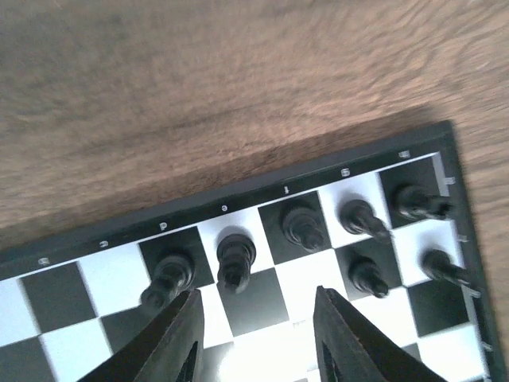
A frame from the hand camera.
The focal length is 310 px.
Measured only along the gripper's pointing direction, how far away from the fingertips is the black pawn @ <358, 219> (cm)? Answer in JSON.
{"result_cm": 5.2}

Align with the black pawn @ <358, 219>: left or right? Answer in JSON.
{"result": "right"}

